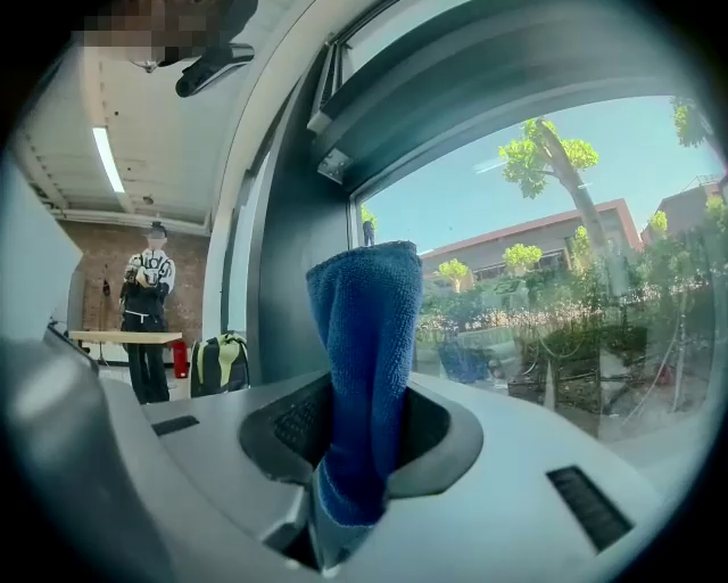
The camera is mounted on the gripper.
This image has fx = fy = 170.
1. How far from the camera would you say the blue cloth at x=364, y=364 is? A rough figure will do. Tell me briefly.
Close to 7 cm.
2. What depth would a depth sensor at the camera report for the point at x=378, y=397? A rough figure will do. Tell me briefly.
Estimated at 7 cm.
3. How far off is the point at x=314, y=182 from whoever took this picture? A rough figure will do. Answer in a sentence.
That's 21 cm.
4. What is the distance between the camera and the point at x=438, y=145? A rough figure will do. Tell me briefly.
About 17 cm from the camera.
